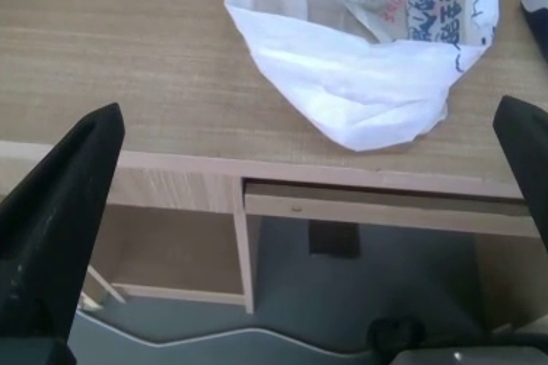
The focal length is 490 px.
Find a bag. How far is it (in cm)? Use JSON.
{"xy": [365, 67], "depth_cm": 36.1}
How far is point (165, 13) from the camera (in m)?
0.49
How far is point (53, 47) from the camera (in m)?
0.46
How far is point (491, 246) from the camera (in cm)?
97.7
